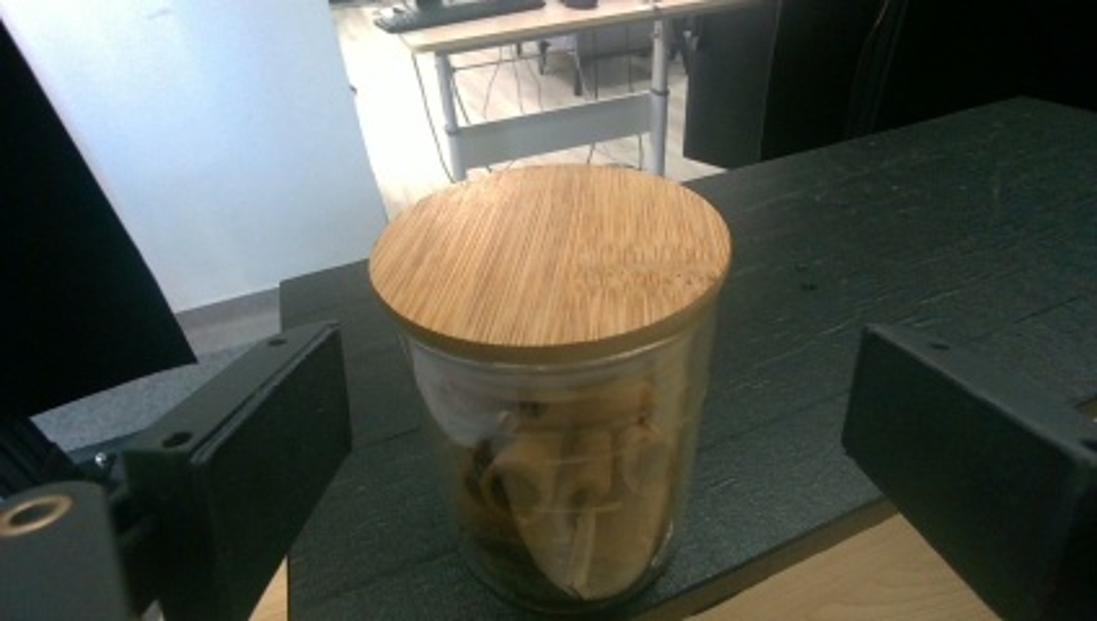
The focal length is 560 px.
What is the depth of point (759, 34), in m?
1.51
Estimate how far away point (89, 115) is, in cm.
126.1
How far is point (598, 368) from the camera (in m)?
0.09
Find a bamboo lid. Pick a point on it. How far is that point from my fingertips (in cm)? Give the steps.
Where the fingertips would meet: pixel (599, 342), depth ≈ 11.2 cm
Bamboo lid: pixel (547, 265), depth ≈ 9.8 cm
Forward = object depth − fingertip depth = 9.8 − 11.2 = -1.4 cm
Right of the fingertips ≈ -1.0 cm
Down from the fingertips ≈ -1.4 cm
Total distance = √(forward² + right² + down²) = √((-1.4)² + (-1.0)² + (-1.4)²) = 2.2 cm
